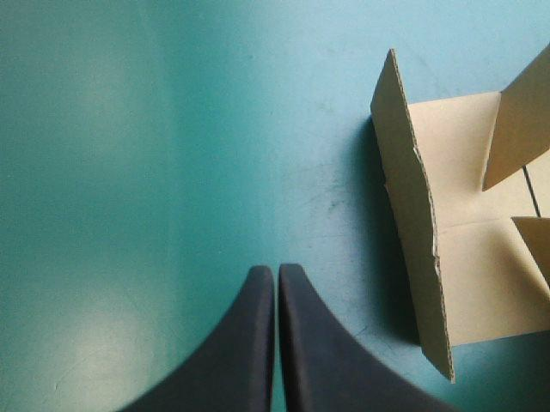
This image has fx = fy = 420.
Query: Which one's nearer, the spot at column 538, row 268 or the spot at column 279, row 278?
Result: the spot at column 279, row 278
Query: What's the depth of the spot at column 407, row 358 in this frame?
Result: 29.5 centimetres
Query: distance from camera to the spot at column 306, row 180?
Result: 32.7 centimetres
